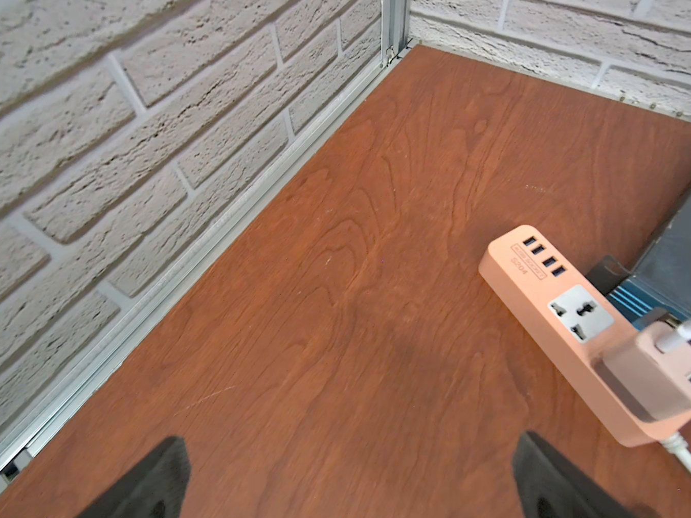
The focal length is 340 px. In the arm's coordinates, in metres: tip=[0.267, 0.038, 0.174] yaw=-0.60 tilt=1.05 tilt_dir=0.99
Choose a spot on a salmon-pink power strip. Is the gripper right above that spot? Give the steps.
Salmon-pink power strip: pixel (578, 327)
Where the gripper would land: (364, 469)
Error right in the picture ≈ 0.155 m
Error up in the picture ≈ 0.080 m
Picture right, in the arm's axes = (cos(yaw), sin(yaw)) = (cos(-0.60), sin(-0.60)) = (0.825, -0.565)
Picture up, in the arm's axes = (-sin(yaw), cos(yaw)) = (0.565, 0.825)
Move = error right * picture right + error up * picture up = 0.155 * (0.825, -0.565) + 0.080 * (0.565, 0.825) = (0.173, -0.022) m
New position = tip + move = (0.267, 0.038) + (0.173, -0.022) = (0.440, 0.016) m
Distance to move = sqrt(0.173^2 + (-0.022)^2) = 0.174 m
Lined up (within 0.02 m)? 0.174 >= 0.02, so no
